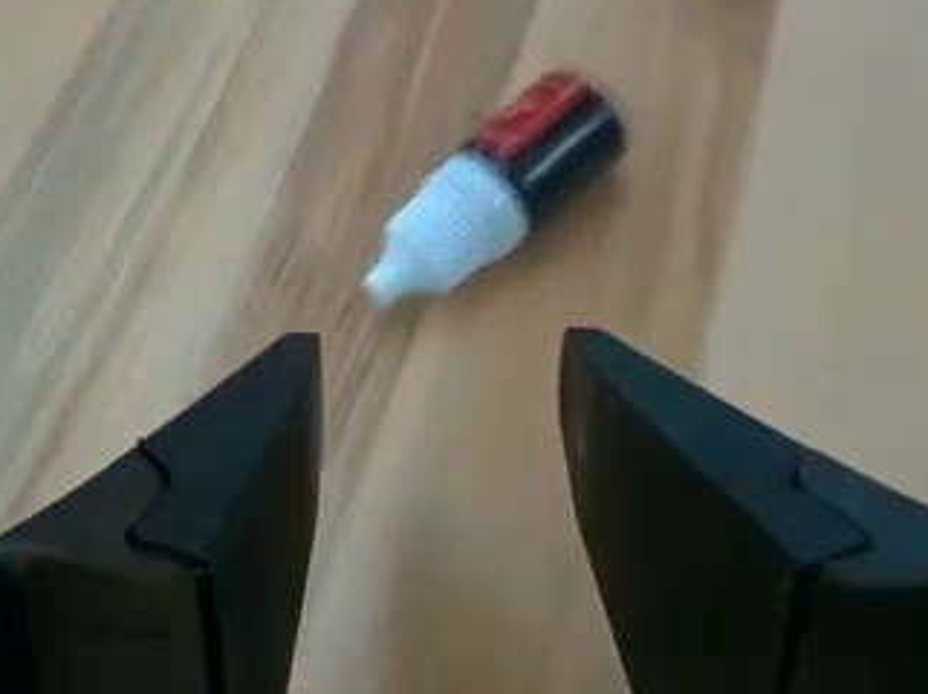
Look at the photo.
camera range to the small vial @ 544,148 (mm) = 146
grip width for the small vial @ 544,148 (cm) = 1.7
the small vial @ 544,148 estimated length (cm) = 4.8
